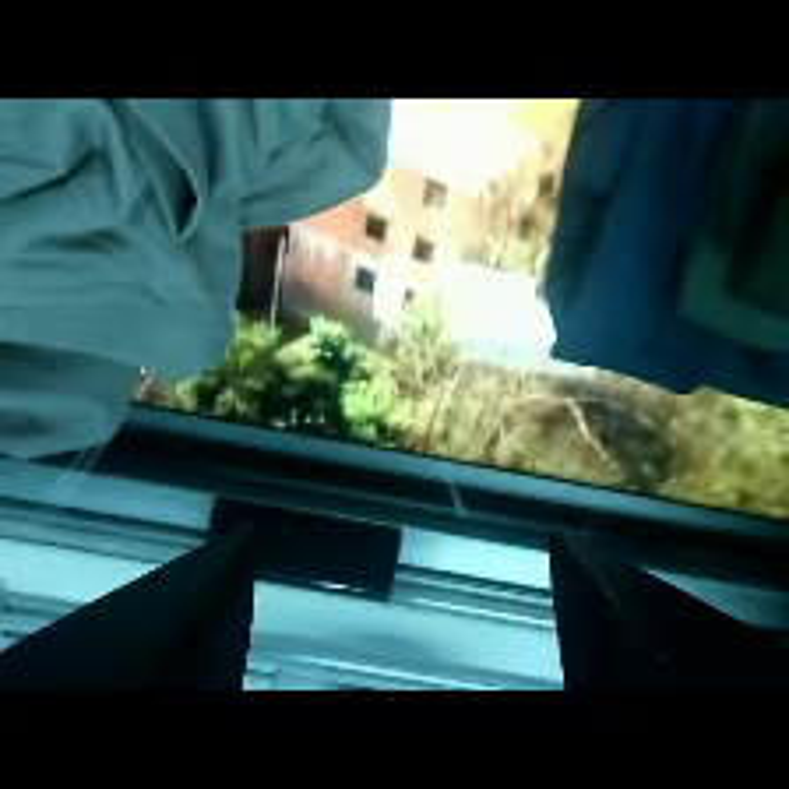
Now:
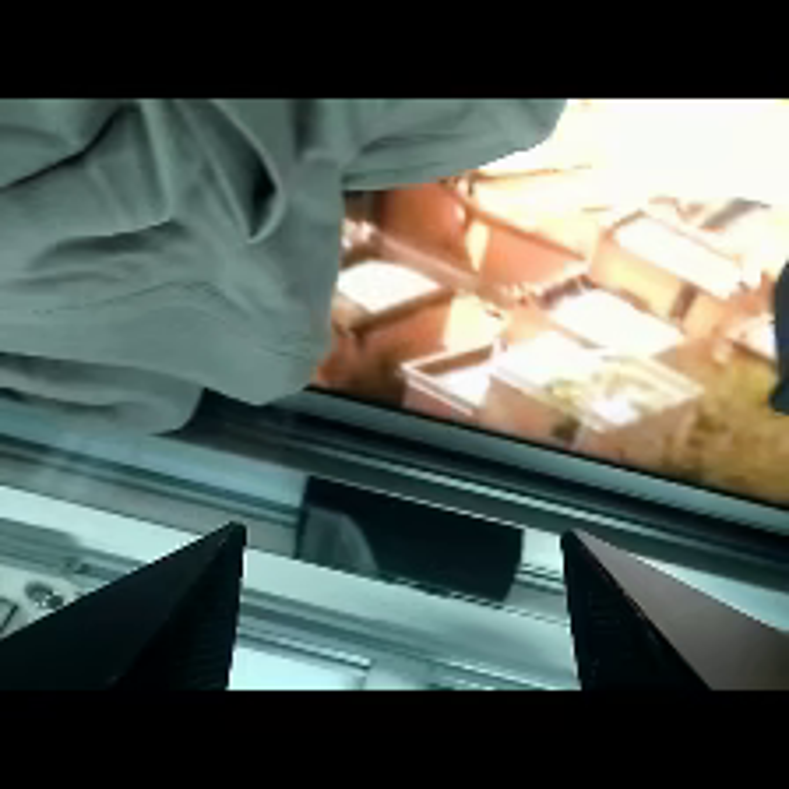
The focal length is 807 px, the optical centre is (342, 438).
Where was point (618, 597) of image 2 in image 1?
on the gripper
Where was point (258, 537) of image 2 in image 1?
hidden
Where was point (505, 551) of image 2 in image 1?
[387, 550]
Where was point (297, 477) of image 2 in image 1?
[210, 498]
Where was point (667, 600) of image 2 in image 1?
on the gripper
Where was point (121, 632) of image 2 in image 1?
on the gripper
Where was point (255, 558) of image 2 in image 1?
hidden
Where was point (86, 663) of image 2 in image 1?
on the gripper
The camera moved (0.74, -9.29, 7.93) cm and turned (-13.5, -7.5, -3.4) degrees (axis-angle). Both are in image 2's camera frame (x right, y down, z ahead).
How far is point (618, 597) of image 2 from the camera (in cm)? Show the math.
In image 1: it moves with the camera, so can't triangulate
Depth by eye ≈ 13.6 cm
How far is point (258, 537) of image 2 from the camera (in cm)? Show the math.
In image 1: hidden, so can't triangulate
Depth by eye ≈ 39.5 cm
